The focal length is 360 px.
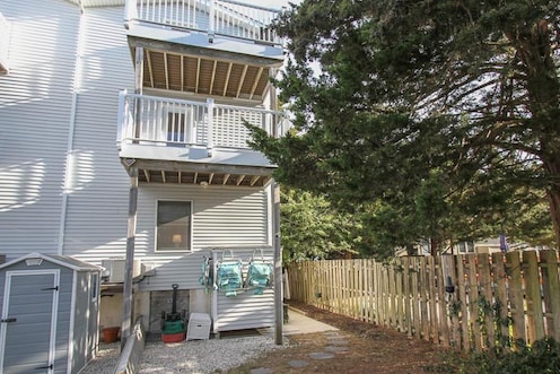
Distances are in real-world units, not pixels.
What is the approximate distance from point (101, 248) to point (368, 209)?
256 inches

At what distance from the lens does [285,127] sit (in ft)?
29.5

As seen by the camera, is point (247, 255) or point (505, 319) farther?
point (247, 255)

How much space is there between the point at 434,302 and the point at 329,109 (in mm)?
4800

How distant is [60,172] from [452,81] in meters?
8.93

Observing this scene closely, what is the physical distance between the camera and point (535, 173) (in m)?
5.32

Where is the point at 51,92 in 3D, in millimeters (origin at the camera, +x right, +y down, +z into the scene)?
(-5880, -2425, 9581)

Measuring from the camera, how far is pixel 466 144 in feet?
17.2

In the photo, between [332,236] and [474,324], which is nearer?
[474,324]

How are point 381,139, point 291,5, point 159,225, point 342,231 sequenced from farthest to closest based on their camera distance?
point 342,231 → point 159,225 → point 291,5 → point 381,139

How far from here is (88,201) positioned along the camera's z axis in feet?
29.9

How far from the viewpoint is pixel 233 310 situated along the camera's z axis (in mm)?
8804

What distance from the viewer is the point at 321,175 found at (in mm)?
5559

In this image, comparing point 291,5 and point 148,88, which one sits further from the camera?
point 148,88

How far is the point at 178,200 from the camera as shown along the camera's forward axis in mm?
9516

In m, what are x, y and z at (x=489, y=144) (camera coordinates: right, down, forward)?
(3.10, -0.63, 5.31)

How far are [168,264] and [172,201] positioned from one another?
162 cm

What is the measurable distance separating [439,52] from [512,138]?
1.94m

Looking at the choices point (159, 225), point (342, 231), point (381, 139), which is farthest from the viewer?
point (342, 231)

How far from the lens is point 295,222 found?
13.9 metres

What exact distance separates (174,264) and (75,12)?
7.39 m

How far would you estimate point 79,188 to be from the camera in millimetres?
9158

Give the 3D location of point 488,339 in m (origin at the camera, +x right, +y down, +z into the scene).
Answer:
(3.31, 2.42, 5.58)
